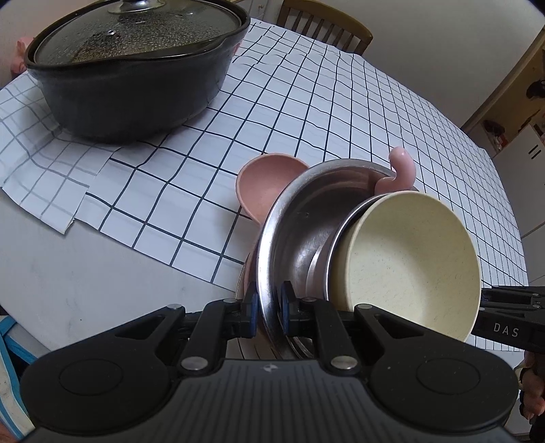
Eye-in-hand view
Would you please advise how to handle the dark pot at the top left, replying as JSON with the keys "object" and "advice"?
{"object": "dark pot with a lid", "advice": "Keep it level and support it from both sides, taking care that the lid does not slide off."}
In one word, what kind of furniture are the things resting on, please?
Table
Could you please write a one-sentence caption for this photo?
A black gripper reaches towards a stack of bowl-like kitchenware, with a lidded pot nearby.
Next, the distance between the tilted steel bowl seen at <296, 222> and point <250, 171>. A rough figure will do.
About 7 cm.
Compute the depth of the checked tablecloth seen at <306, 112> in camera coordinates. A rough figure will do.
About 36 cm.
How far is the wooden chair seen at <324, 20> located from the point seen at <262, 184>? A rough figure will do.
About 120 cm.
